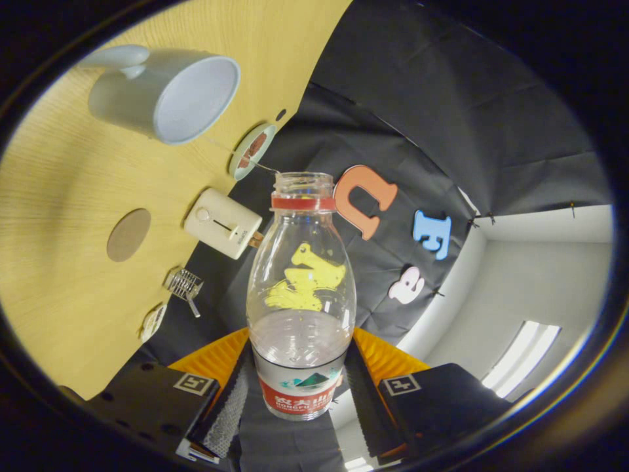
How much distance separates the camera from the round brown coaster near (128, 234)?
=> 24.2 centimeters
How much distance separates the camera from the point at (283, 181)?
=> 9.5 centimeters
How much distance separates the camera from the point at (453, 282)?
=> 155.2 centimeters
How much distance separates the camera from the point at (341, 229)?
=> 96.5 centimeters
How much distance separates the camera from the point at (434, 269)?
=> 124.8 centimeters
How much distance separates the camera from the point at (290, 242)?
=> 9.5 centimeters
